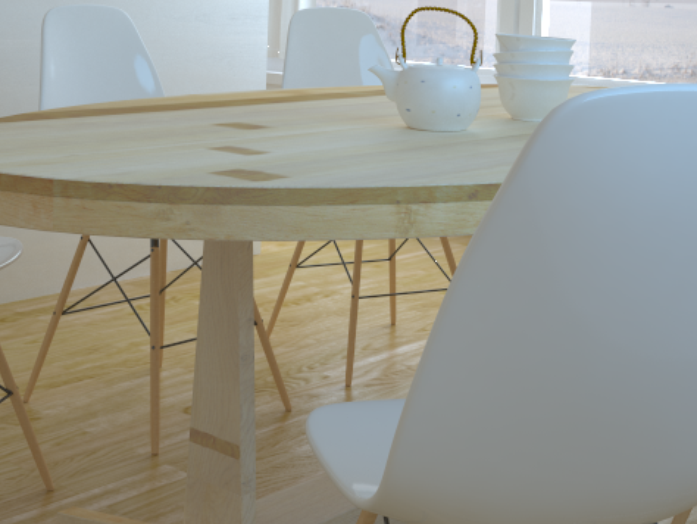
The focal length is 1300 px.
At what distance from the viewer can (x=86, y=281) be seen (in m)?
4.06

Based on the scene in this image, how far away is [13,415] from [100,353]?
499 millimetres

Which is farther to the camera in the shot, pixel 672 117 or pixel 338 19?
pixel 338 19

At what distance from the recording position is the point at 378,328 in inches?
148

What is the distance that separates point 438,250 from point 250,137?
284 cm

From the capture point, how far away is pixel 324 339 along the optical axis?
143 inches

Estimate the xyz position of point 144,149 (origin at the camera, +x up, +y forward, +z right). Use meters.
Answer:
(0.16, 1.86, -0.29)

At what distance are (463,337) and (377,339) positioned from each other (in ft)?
8.13

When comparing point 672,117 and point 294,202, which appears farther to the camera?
point 294,202

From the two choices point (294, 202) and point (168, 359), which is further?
point (168, 359)

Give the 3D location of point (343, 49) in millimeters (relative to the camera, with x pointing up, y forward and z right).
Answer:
(589, 3595, -13)

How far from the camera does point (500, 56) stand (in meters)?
2.42

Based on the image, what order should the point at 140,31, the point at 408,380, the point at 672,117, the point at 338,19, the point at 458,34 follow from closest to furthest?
1. the point at 672,117
2. the point at 408,380
3. the point at 338,19
4. the point at 140,31
5. the point at 458,34

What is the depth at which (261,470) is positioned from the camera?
2680 mm

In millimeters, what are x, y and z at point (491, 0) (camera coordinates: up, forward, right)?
(1047, 5192, 581)

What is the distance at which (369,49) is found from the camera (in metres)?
3.62

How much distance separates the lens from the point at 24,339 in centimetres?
349

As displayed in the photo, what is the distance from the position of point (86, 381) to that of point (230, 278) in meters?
1.26

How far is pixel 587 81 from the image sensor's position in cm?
496

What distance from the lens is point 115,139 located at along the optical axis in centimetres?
196

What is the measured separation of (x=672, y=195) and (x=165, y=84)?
10.4 ft

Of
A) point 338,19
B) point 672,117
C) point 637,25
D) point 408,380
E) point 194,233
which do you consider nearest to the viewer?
point 672,117

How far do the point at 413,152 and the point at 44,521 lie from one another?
3.27 feet
